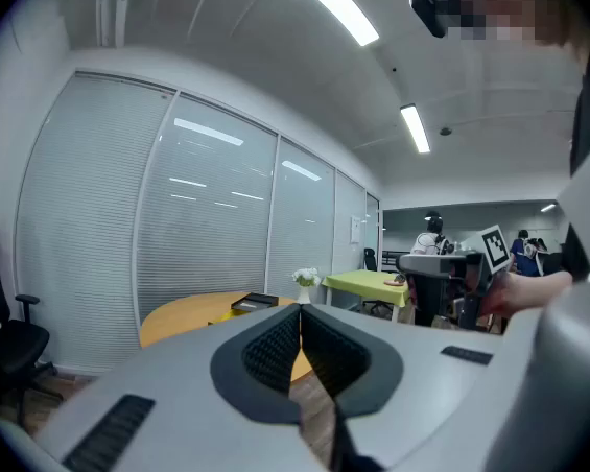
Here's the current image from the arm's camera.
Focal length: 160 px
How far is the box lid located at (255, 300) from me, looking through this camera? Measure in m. Around 0.95 m.
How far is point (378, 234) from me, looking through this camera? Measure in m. Around 3.67 m.
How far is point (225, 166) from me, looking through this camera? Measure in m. Around 1.23 m.
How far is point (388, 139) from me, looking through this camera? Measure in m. Around 2.49 m.
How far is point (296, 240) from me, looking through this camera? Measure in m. Around 1.78 m.
